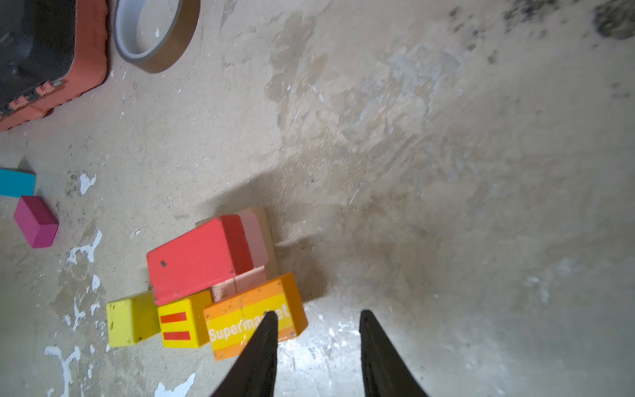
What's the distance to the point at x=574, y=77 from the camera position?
It's roughly 9.9 centimeters from the lens.
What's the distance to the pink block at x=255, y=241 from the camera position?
It's roughly 12.9 centimeters from the lens.
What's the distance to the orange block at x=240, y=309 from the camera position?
It's roughly 12.2 centimeters from the lens.
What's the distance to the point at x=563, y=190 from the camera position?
It's roughly 9.9 centimeters from the lens.
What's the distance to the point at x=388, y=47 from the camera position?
It's roughly 13.0 centimeters from the lens.
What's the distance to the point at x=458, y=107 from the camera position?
It's roughly 11.5 centimeters from the lens.
